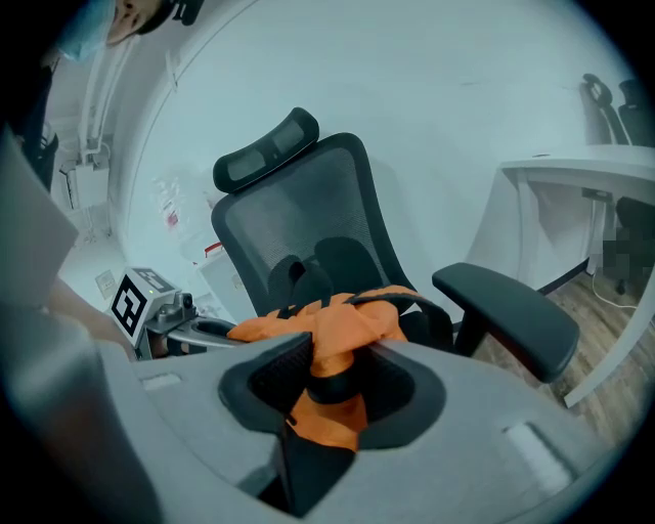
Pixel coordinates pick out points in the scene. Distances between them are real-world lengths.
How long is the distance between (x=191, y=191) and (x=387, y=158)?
847mm

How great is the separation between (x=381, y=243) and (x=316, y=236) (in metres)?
0.18

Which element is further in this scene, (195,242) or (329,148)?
(195,242)

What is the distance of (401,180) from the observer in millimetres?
484

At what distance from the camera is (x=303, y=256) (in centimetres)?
44.1

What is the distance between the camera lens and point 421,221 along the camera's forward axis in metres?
0.52

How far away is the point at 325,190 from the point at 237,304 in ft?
1.91

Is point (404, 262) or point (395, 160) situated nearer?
point (395, 160)

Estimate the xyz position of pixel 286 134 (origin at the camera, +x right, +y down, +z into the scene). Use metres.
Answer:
(-0.142, -0.394, 0.405)

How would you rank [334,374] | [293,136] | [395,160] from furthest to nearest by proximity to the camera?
[395,160] → [293,136] → [334,374]

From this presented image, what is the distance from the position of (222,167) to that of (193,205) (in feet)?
1.01

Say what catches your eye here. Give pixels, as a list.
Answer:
- bag [333,318]

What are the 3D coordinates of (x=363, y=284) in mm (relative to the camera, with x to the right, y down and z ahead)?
(92, 71, 419)

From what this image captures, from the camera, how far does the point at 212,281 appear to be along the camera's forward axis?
1.713ft

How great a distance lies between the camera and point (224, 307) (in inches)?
21.43

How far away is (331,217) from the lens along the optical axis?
1.488ft

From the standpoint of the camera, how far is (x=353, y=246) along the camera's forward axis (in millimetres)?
416

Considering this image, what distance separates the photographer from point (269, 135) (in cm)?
43.7
